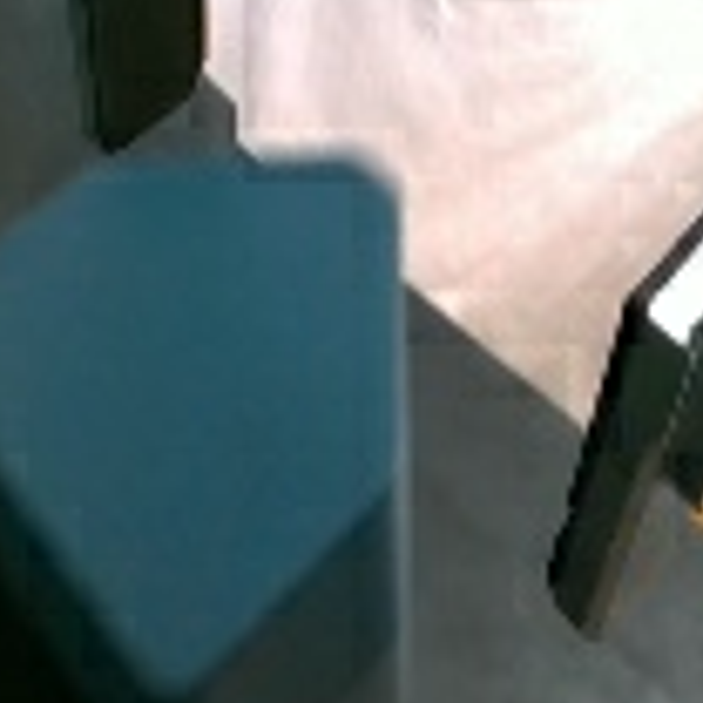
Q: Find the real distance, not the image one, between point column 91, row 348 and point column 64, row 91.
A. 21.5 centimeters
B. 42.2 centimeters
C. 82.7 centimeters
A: B.
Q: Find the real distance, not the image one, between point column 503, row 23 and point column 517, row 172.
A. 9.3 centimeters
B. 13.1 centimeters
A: A.
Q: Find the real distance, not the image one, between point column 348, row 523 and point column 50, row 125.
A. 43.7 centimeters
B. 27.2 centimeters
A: A.
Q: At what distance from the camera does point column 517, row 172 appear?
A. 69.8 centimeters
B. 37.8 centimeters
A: A.
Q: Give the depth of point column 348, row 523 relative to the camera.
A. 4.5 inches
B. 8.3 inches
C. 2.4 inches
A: A.
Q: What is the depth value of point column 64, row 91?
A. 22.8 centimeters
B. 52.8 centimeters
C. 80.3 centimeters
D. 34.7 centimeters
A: B.
